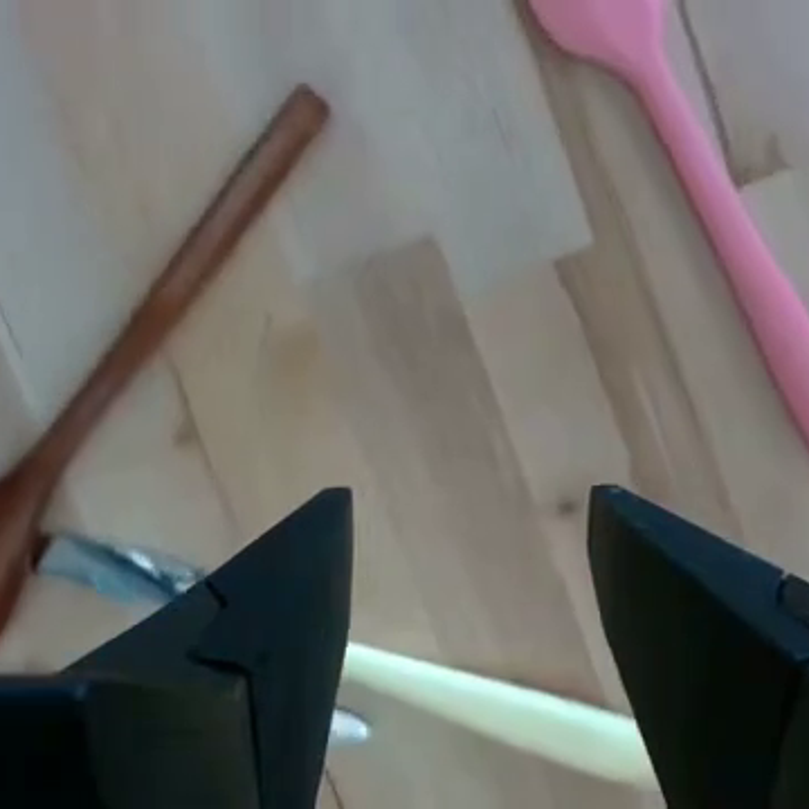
Which side of the pink spatula at <693, 180> do I put my fingers on to slide it closer to the gripper, left or right, in the camera view?
Right.
If paper is unrolled rightward across the image from beyond both, which of the cream handle at <477, 702> or the pink spatula at <693, 180> vanishes under it second?
The pink spatula.
In the camera's view, which way would the cream handle at <477, 702> need to slide to line up with the wooden spoon at <86, 394>: left or right?
Left.
